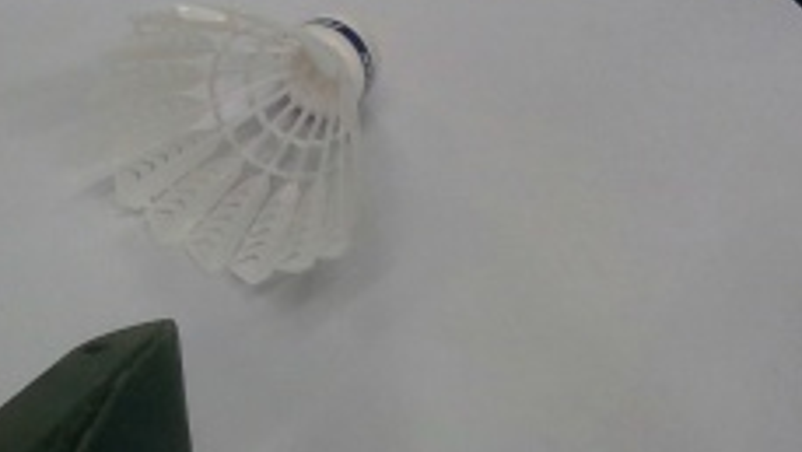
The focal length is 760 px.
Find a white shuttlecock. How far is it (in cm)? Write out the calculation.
Position in the image: (239, 176)
Opposite edges: (131, 136), (350, 155)
Size in the image = sqrt((350 - 131)^2 + (155 - 136)^2) = 220 px
Physical size: about 5.7 cm
Depth = focal length * physical size / size in the image = 760 * 5.7 / 220 = 19.7 cm
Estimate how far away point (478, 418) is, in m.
0.192
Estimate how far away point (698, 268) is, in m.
0.250
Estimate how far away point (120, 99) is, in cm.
19.5
